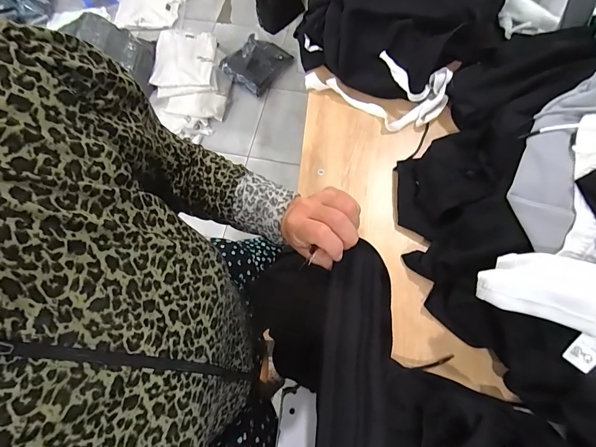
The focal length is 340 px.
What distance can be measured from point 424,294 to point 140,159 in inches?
17.39

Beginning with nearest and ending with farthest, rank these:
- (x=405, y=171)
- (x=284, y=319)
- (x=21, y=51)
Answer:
(x=21, y=51) → (x=284, y=319) → (x=405, y=171)

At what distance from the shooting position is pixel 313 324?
0.50 meters

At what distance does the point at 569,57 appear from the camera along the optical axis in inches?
22.18

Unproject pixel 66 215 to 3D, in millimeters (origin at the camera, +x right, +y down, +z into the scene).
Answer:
(-145, -5, 212)

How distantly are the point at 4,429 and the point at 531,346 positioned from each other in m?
0.52

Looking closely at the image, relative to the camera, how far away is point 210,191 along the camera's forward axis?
415mm

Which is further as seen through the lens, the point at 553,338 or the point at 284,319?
the point at 284,319

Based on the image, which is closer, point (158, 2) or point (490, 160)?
point (490, 160)

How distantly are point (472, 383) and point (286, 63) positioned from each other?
1546 mm

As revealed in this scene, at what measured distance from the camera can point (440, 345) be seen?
1.639 feet

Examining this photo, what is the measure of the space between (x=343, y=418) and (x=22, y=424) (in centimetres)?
22.8

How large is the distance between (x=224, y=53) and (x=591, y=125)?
1.65 meters

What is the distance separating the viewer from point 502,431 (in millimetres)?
428

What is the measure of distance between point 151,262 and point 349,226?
17.1 centimetres

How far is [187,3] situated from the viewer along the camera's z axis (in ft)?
5.98

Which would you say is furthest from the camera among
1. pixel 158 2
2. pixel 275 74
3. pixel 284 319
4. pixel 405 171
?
pixel 158 2

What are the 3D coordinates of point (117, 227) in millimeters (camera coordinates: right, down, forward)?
(-127, 3, 239)

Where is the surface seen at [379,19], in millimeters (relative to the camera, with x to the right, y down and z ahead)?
(153, -380, 633)

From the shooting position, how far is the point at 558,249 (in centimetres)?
43.0

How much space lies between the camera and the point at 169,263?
27.8 centimetres

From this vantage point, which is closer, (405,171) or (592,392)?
(592,392)

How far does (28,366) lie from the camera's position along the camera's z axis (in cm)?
18.8
